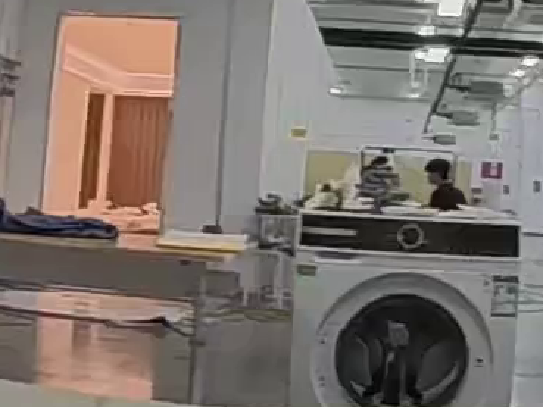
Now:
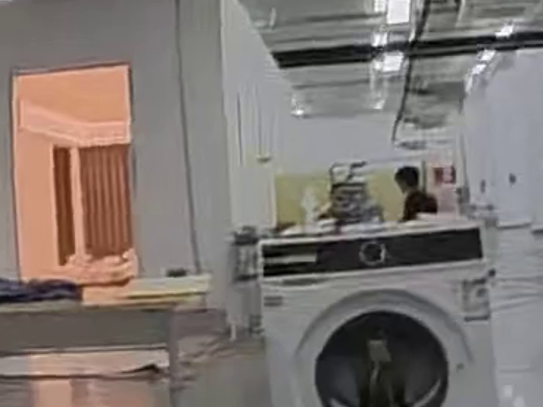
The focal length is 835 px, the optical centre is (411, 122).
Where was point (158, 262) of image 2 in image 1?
[189, 217]
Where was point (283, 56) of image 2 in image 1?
[329, 33]
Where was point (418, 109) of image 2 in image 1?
[453, 105]
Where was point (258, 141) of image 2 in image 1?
[293, 114]
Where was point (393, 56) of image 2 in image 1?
[438, 49]
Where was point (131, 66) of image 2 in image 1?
[181, 23]
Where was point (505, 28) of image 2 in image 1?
out of view
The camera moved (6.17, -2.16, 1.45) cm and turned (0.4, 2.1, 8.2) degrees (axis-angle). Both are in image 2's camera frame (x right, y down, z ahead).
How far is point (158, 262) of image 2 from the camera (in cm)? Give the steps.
Same point in image 1: (189, 217)
Lens distortion: too large to triangulate
Depth by eye: about 682.3 cm
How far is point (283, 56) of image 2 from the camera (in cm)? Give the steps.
Same point in image 1: (329, 33)
Lens distortion: small
Without the rotation = (329, 33) rotated by (-0.4, -2.1, -8.2) degrees = (287, 53)
Parallax in x = 287 - 283 = 4 px, too small to triangulate
Depth by eye: about 870.8 cm
